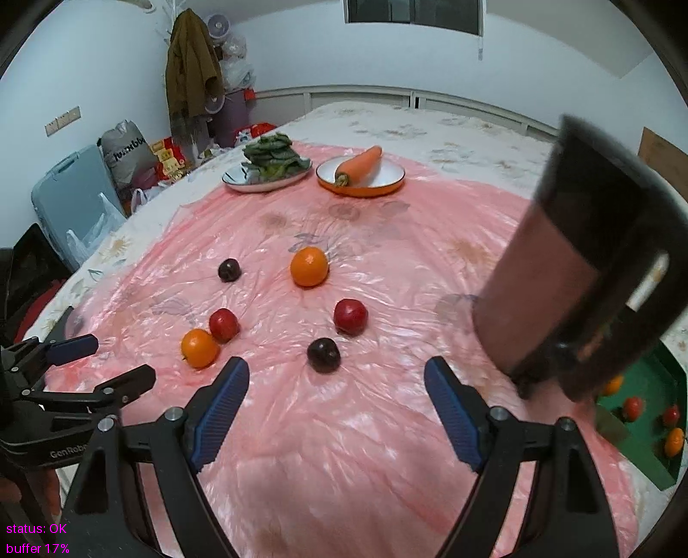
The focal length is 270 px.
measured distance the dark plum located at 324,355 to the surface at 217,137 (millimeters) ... 2131
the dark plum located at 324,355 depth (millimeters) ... 214
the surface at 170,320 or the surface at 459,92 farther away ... surface at 459,92
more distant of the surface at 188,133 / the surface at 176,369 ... surface at 188,133
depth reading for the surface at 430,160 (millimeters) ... 557
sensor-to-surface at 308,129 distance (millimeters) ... 782
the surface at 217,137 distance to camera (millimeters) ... 1679
